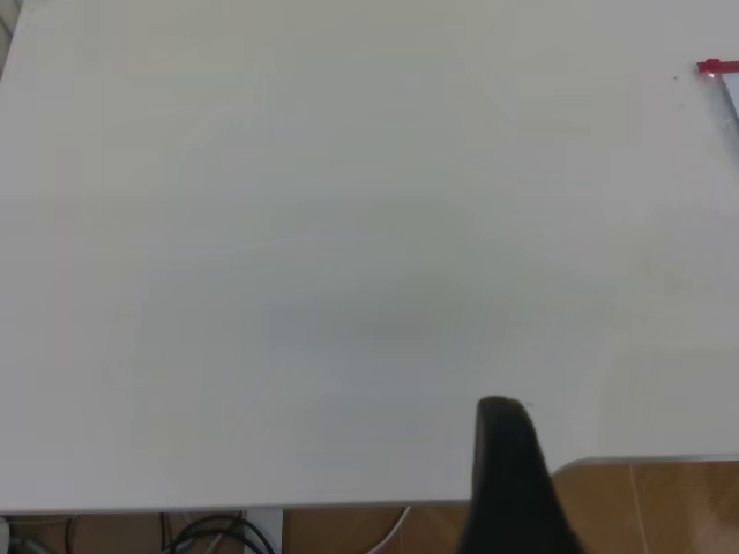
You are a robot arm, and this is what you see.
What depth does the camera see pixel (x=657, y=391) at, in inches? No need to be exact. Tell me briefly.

Roughly 18 inches from the viewpoint.

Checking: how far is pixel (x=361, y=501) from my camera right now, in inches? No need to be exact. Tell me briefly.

Maybe 17 inches.

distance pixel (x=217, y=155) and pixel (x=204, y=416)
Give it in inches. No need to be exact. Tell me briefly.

approx 8 inches

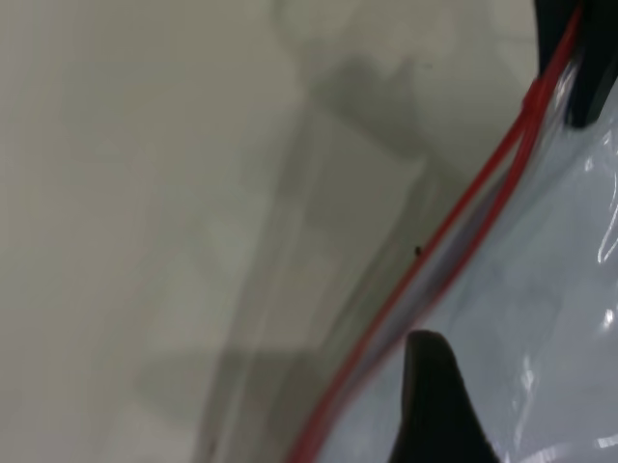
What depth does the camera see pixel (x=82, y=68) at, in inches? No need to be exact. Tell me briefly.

Roughly 12 inches from the viewpoint.

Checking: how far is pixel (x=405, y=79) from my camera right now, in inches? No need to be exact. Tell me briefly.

Maybe 13 inches.

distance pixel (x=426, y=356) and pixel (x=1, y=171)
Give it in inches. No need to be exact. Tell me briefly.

approx 10 inches

